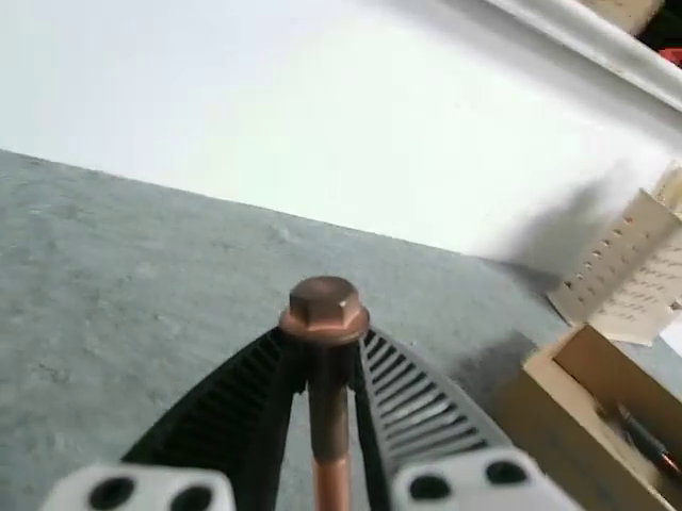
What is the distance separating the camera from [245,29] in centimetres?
35.6

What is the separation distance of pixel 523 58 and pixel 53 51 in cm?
37.5

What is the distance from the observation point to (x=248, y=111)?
0.395 metres

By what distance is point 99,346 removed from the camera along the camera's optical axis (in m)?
0.267

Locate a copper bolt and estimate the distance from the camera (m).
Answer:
[326, 368], 0.110 m

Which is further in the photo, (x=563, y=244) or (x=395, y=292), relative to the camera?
(x=563, y=244)

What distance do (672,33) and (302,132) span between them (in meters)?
0.459

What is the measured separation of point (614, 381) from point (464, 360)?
0.498 ft

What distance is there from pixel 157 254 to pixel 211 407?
0.898ft

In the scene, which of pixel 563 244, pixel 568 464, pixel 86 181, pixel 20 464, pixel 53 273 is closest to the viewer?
pixel 20 464

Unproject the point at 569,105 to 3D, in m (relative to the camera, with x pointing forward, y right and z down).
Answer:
(0.475, 0.224, -0.147)

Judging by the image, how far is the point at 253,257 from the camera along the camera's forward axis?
0.391m

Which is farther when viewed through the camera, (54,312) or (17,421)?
(54,312)

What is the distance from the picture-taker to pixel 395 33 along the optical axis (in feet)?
1.266

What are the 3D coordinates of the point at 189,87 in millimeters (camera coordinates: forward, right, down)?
(371, -117, -129)

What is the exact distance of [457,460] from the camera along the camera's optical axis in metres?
0.076

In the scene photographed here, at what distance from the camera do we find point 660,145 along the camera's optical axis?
21.29 inches

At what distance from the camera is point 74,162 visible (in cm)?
38.4
